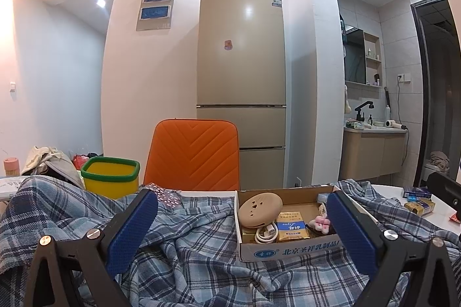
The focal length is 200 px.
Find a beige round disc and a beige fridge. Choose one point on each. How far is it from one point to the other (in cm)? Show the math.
Beige round disc: pixel (258, 211), depth ≈ 31.2 cm
Beige fridge: pixel (240, 41), depth ≈ 107.3 cm
Gap across the image ≈ 65.0 cm
Depth gap = 107.3 - 31.2 = 76.1 cm
Straight-line distance = sqrt(gap across the image^2 + depth gap^2) = sqrt(65.0^2 + 76.1^2) = 100.1 cm
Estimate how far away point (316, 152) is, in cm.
130.3
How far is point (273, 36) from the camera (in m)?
1.10
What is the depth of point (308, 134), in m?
1.40
